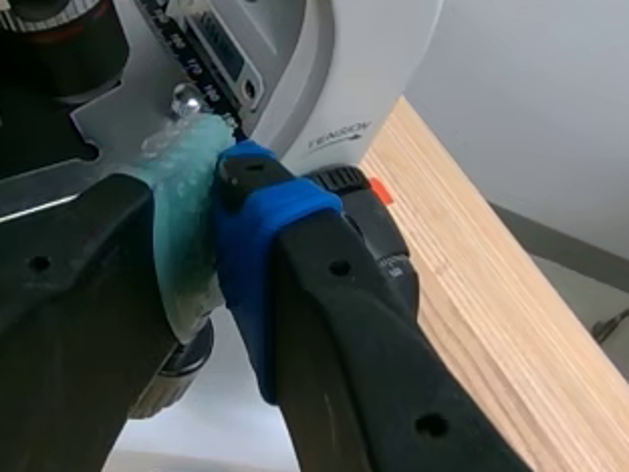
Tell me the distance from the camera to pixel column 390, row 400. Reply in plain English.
I'd say 2.8 inches.

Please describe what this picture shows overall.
A close view from a gripper shows its two dark fingers reaching toward part of a white instrument that looks like a microscope. One fingertip has a translucent teal pad and the other is wrapped in blue material. The instrument sits by a light wooden surface, with a pale wall and floor in the background.

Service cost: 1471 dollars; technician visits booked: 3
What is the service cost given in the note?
The service cost is 1471 dollars.

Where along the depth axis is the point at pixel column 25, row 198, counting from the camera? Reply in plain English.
Close to 6.9 inches.

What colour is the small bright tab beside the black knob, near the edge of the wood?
Orange-red

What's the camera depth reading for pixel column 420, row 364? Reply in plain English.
Approximately 3.0 inches.

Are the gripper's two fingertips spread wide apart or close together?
The two fingertips are close together.

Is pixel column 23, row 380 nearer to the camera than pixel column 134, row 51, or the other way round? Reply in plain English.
Should be pixel column 23, row 380.

